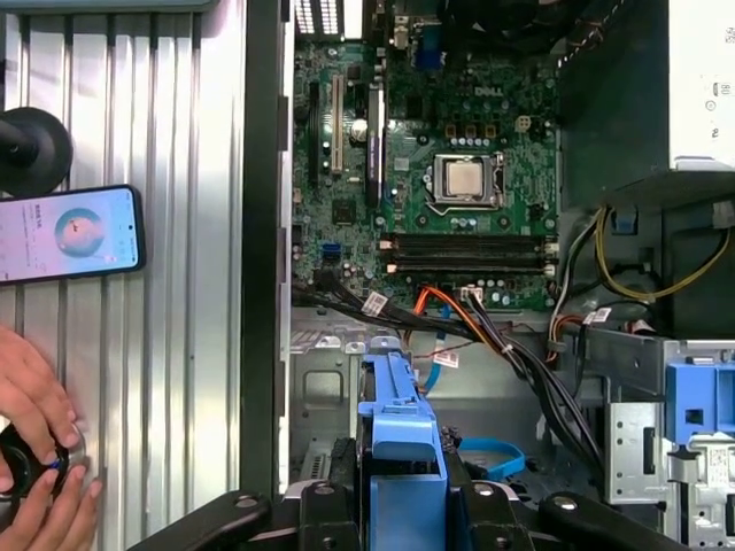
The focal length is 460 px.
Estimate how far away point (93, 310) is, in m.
0.421
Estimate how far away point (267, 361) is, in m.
0.252
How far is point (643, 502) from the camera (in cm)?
27.0
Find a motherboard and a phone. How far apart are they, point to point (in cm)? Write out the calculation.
Motherboard: at (425, 157), depth ≈ 41.5 cm
Phone: at (85, 232), depth ≈ 40.9 cm
Offset in the image plane ≈ 31.6 cm
Depth offset = 41.5 - 40.9 = 0.6 cm
Distance = √(offset in the image plane² + depth offset²) = √(31.6² + 0.6²) = 31.6 cm
